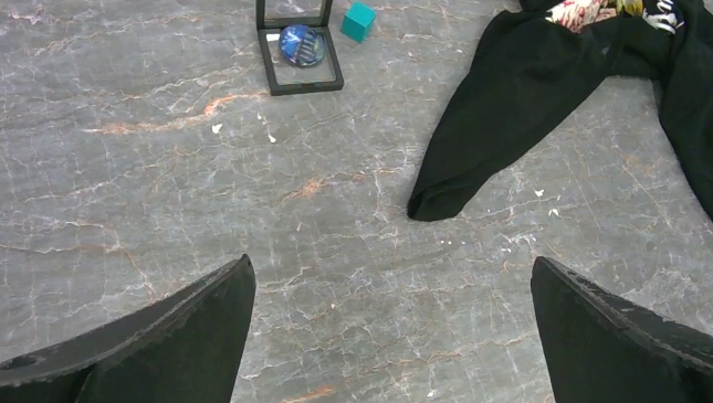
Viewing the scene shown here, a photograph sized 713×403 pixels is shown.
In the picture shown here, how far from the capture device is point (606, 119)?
530 mm

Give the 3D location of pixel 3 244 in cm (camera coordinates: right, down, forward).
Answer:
(-25.1, 3.1, 36.2)

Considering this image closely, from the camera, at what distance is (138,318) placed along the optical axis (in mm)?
100

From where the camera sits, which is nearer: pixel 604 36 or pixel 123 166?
pixel 123 166

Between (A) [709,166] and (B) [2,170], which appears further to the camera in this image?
(A) [709,166]

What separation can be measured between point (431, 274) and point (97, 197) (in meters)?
0.276

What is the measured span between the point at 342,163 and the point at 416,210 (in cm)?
7.9

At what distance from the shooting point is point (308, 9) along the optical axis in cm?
49.5

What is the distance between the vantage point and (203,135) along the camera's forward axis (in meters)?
0.423

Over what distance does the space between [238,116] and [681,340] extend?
40.5 cm

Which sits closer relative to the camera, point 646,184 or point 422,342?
point 422,342

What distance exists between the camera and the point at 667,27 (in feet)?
1.753

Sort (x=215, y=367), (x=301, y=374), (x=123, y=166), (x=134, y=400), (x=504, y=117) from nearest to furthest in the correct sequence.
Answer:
(x=134, y=400), (x=215, y=367), (x=301, y=374), (x=123, y=166), (x=504, y=117)

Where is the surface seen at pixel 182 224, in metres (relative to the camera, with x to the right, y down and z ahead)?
(-0.136, 0.019, 0.391)

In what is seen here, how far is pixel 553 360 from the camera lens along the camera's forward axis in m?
0.123

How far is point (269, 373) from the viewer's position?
0.363 meters

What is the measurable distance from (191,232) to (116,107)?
12.6cm

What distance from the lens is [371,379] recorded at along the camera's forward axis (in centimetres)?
37.6

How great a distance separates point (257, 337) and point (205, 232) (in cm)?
9.3

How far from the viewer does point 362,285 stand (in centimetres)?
40.2

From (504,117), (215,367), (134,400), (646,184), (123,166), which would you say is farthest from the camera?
(646,184)

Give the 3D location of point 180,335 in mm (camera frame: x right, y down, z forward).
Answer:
(-36, 27, 100)

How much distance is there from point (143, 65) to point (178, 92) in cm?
3.9
